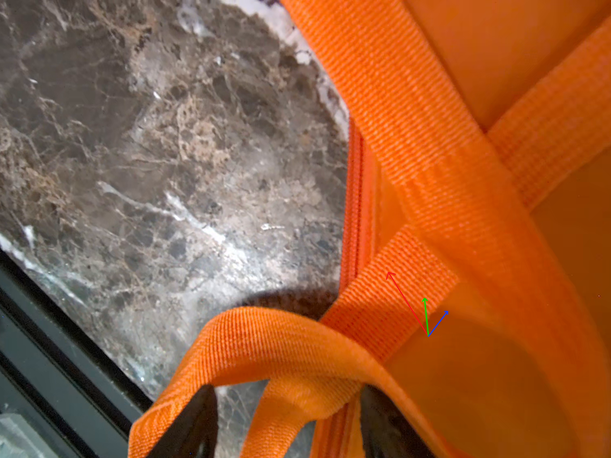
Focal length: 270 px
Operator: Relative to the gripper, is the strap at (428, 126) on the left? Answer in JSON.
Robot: {"estimate": false}
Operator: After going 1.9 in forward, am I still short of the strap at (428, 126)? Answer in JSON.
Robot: {"estimate": false}
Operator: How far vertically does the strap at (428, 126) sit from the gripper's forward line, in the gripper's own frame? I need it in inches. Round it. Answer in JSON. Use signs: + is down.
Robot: {"down_in": -3}
